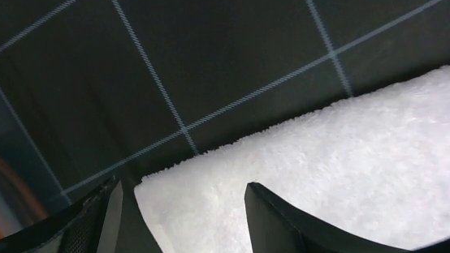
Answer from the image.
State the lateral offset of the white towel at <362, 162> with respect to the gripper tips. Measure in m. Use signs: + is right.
0.112
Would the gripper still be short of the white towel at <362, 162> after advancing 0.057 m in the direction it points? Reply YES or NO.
NO.
